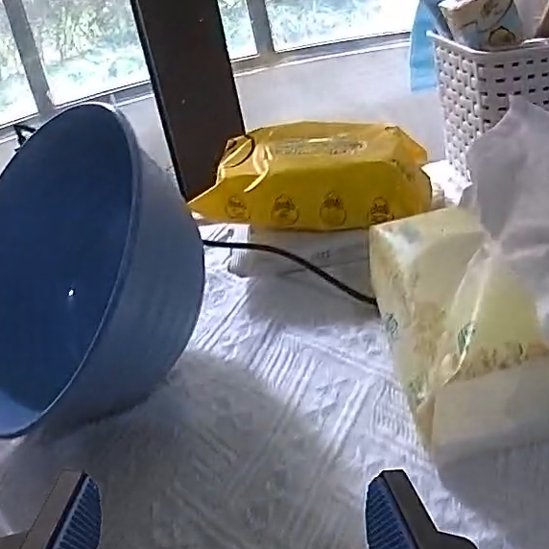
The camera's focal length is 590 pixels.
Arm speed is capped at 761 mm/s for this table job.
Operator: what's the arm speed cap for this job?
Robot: The arm speed cap is 761 mm/s.
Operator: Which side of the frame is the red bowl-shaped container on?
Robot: It's on the left, but the container is blue, not red.
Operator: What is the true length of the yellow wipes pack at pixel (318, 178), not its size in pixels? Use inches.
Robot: Best guess, 5.3 inches.
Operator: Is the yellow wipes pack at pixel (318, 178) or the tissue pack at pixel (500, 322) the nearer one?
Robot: The tissue pack is the nearer one.
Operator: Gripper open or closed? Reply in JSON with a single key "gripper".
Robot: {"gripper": "open"}
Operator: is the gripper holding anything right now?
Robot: No, there's nothing between the gripper fingers.
